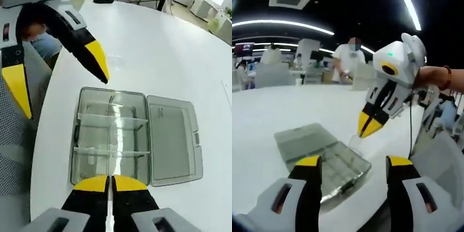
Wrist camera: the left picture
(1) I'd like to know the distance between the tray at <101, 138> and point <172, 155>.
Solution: They're about 134 millimetres apart.
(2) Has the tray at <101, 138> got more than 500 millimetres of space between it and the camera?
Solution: nope
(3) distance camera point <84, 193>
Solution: The camera is 77 millimetres from point <84, 193>.
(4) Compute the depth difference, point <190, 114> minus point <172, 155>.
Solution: 44 millimetres behind.
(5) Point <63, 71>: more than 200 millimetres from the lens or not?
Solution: yep
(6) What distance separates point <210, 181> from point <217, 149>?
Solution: My estimate is 87 millimetres.
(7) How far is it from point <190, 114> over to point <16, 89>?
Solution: ~302 millimetres
